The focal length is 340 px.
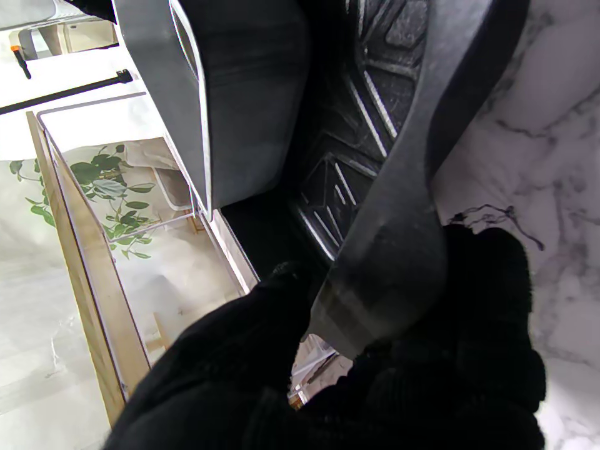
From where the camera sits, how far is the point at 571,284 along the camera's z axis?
0.115m

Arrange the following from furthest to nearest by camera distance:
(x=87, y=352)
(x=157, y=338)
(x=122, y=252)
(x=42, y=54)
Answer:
1. (x=42, y=54)
2. (x=122, y=252)
3. (x=157, y=338)
4. (x=87, y=352)

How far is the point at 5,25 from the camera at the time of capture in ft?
4.294

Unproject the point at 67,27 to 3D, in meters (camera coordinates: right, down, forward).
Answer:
(-0.856, -0.726, 1.272)

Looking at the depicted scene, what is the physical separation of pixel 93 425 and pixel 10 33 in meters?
1.426

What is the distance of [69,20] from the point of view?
1279 mm

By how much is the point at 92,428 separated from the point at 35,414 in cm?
10.5

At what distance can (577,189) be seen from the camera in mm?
106

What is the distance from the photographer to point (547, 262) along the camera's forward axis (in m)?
0.121

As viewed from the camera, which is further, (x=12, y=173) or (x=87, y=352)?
(x=12, y=173)

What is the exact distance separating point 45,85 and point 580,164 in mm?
1650

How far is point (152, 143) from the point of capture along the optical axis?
108.3 centimetres

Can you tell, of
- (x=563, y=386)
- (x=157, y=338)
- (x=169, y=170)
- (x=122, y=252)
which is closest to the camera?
(x=563, y=386)

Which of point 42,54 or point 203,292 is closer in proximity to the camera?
point 203,292

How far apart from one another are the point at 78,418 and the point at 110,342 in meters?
0.552

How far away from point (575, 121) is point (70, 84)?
161.9cm

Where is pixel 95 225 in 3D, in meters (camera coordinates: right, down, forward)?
(-0.263, 0.002, 0.437)

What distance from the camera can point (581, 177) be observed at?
0.104m

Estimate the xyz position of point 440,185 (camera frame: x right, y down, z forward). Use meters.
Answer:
(0.062, -0.017, 0.151)

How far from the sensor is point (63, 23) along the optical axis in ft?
4.181

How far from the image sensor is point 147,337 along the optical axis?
807 millimetres

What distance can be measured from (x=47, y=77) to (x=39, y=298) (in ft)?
3.075

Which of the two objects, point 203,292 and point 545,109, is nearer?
point 545,109
